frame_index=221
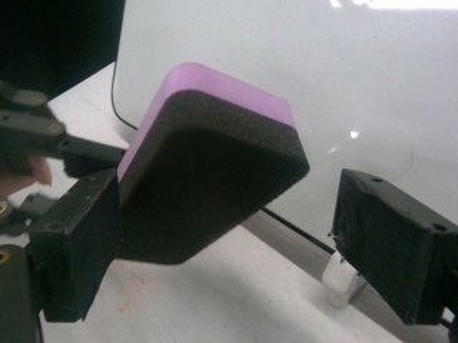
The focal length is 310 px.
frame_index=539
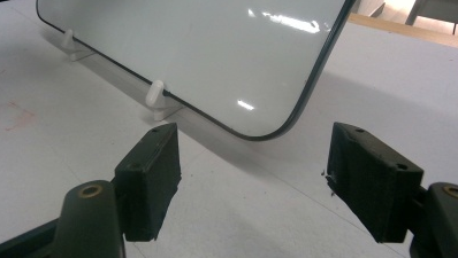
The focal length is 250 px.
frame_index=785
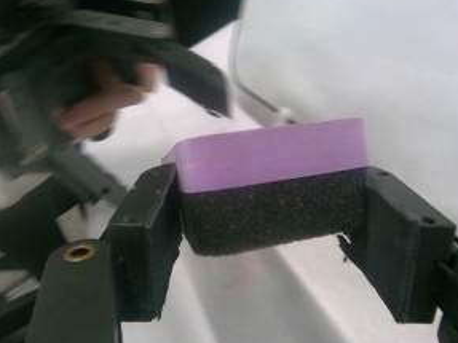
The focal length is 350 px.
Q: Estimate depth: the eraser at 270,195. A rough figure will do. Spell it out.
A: Nine centimetres.
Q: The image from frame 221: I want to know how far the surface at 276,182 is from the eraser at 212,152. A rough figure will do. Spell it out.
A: Two centimetres.
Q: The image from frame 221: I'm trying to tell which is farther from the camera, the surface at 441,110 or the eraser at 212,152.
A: The surface at 441,110.
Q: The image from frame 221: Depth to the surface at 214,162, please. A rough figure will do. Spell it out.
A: Nine centimetres.
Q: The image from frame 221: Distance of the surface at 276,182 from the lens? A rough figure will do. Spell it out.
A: Ten centimetres.
